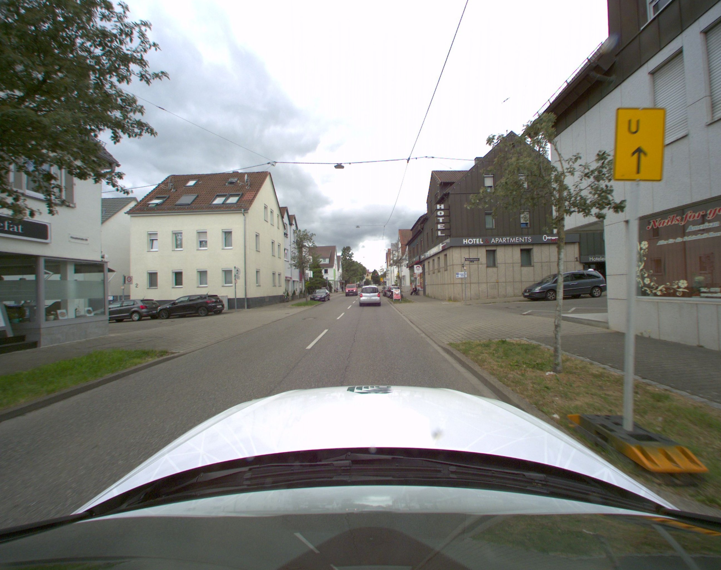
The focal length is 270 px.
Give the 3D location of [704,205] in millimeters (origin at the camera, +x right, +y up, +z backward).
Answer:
(6781, 1543, -5395)

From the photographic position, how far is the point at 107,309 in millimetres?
9582

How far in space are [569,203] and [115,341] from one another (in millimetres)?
15124

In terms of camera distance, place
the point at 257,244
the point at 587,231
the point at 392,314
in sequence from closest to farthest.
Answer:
the point at 587,231 → the point at 392,314 → the point at 257,244

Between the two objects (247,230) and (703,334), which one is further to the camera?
(247,230)

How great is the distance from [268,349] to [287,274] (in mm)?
25448

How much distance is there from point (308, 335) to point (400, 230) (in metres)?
48.1

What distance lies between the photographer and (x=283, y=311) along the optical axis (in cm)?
1856

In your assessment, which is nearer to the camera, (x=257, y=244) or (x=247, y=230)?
(x=247, y=230)

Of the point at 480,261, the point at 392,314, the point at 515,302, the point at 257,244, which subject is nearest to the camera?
the point at 392,314

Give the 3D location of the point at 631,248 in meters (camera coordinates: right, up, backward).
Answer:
(6.60, 0.85, -6.70)

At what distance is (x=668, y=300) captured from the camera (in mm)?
5772

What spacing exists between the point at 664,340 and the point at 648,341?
39 centimetres

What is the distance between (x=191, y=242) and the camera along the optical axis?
21.0 meters

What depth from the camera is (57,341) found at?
8.05 m

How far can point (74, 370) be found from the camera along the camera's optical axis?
5299 millimetres

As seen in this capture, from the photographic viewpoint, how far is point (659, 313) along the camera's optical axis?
5954 millimetres

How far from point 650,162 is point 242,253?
22048 mm

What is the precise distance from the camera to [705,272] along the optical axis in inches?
214

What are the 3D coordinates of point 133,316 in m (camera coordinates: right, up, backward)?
(-14.85, -2.07, -17.23)

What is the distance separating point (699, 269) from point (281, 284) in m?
27.7

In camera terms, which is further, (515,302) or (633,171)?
(515,302)

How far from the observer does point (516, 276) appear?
67.0 feet
